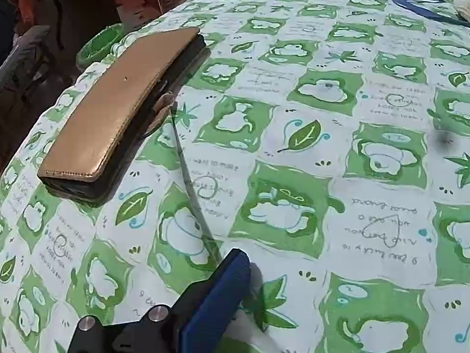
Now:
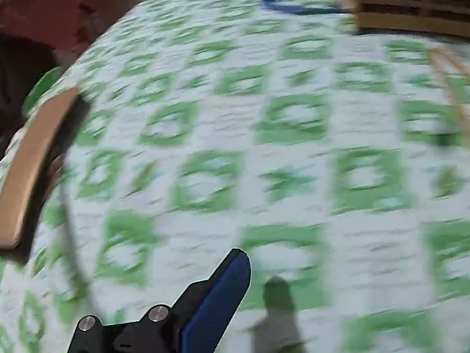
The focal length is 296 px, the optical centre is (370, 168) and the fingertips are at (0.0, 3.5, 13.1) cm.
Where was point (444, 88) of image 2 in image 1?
out of view
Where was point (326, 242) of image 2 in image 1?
out of view
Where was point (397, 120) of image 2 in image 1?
out of view
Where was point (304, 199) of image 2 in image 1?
out of view
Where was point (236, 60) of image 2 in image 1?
[384, 46]
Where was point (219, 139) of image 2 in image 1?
[392, 116]
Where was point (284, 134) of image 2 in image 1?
[458, 126]
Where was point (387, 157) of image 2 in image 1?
out of view
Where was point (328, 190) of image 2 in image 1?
out of view
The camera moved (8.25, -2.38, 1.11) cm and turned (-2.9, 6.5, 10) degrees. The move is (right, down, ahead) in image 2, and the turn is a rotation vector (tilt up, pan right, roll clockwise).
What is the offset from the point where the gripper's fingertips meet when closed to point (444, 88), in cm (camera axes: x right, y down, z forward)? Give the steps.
Match in image 1: out of view, so can't triangulate
Estimated depth ≈ 22.4 cm
Right of the camera ≈ 5.9 cm
Down from the camera ≈ -6.3 cm
From the fingertips = (right, down, depth) - fingertips = (5.9, -6.3, 22.4) - (0.0, 3.5, 13.1) = (5.9, -9.8, 9.3) cm
If I closed now, would that point be between the fingertips? no
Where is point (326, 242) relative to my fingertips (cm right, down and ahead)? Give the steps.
Match in image 1: out of view, so can't triangulate
Estimated depth ≈ 13.8 cm
Right of the camera ≈ -2.1 cm
Down from the camera ≈ 3.6 cm
From the fingertips = (right, down, depth) - fingertips = (-2.1, 3.6, 13.8) - (0.0, 3.5, 13.1) = (-2.1, 0.1, 0.7) cm
If I closed now, would that point be between the fingertips? maybe
